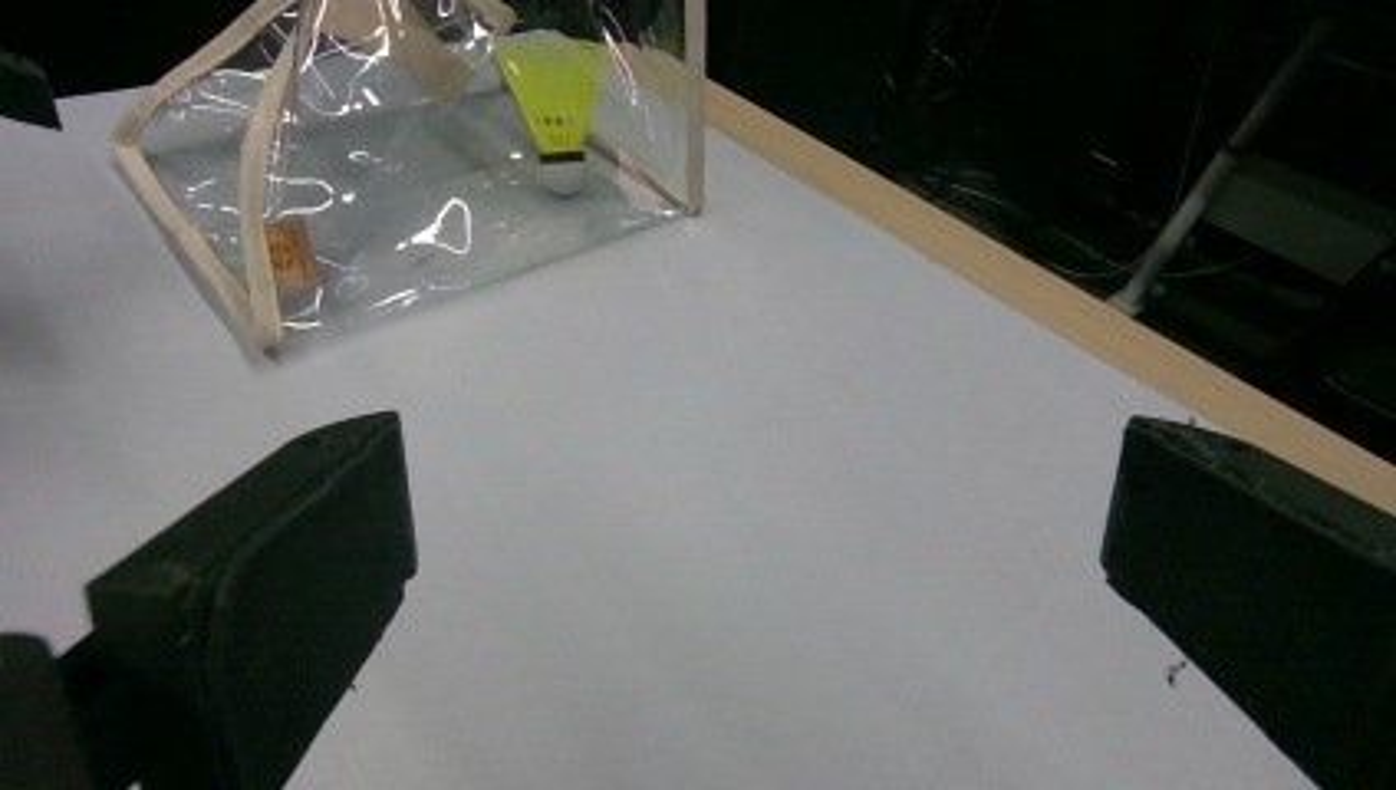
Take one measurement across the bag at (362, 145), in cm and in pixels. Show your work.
True size ≈ 29.4 cm
Opposite edges: (151, 214), (703, 36)
Size in the image = √((703 − 151)² + (214 − 36)²) = 580 px
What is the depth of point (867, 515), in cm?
28.7
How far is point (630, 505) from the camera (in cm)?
27.6
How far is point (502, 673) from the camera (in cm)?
22.5
